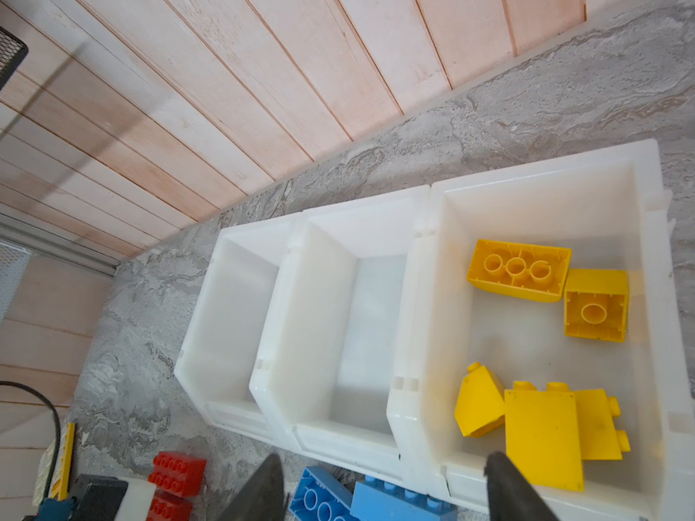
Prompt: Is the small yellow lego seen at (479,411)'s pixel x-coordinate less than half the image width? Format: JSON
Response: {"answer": "no"}

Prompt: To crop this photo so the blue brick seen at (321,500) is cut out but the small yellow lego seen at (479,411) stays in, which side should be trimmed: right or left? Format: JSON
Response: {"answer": "left"}

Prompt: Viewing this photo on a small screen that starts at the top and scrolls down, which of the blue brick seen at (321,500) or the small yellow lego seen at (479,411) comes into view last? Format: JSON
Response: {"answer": "the blue brick"}

